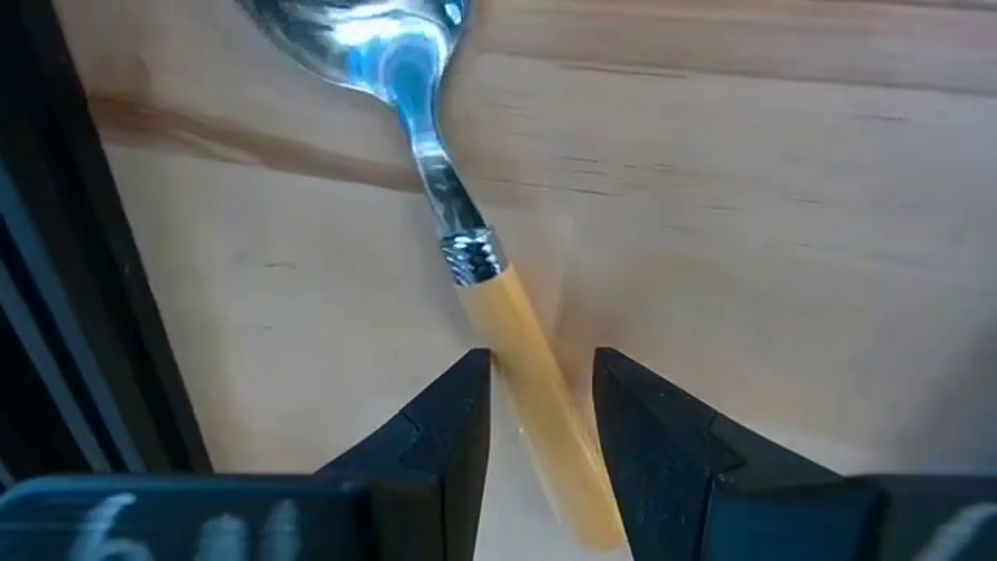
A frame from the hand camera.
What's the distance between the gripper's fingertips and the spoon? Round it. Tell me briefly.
Right now, the spoon is 3 inches from the gripper tips.
